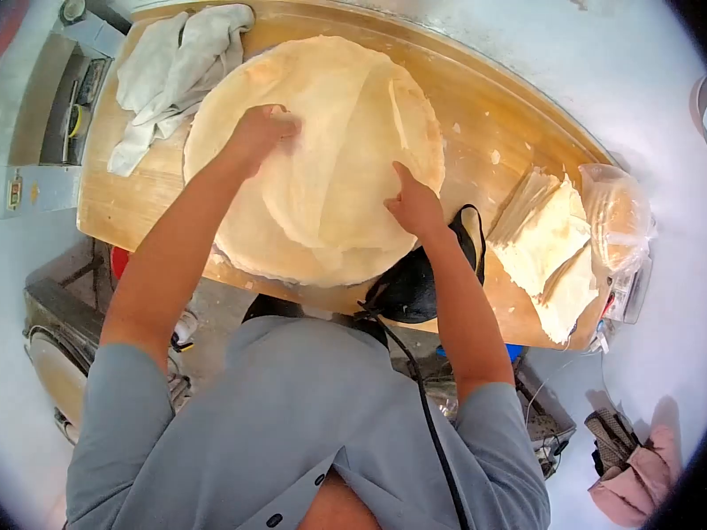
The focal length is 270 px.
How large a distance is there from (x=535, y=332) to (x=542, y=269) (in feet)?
1.063

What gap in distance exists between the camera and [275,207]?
1.252 ft

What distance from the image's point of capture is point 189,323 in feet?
4.013

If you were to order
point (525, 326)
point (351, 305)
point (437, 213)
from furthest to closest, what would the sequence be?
point (525, 326) > point (351, 305) > point (437, 213)

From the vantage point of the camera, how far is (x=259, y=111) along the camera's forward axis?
0.309 metres

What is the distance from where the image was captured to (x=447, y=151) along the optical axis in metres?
0.582

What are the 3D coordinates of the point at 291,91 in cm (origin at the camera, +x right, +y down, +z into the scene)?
(-11.2, -32.9, 43.1)

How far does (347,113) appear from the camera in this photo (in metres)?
0.467

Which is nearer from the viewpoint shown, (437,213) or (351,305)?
(437,213)

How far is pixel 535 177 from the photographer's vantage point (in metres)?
0.580

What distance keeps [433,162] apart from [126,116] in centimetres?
78.2

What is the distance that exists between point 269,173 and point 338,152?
178mm

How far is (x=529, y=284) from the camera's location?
585 millimetres

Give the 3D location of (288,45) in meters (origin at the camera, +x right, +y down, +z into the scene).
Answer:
(-0.116, -0.423, 0.387)

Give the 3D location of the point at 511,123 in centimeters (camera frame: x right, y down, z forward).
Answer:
(43.9, -37.2, 57.6)

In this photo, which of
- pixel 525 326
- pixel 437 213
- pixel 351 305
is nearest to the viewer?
pixel 437 213

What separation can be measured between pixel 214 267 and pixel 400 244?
0.434m

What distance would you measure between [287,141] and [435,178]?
0.296 m

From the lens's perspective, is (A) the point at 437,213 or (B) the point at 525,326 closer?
(A) the point at 437,213

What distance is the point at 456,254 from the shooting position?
388mm

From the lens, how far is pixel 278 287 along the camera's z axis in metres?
0.621

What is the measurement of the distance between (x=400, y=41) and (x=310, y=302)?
0.687m
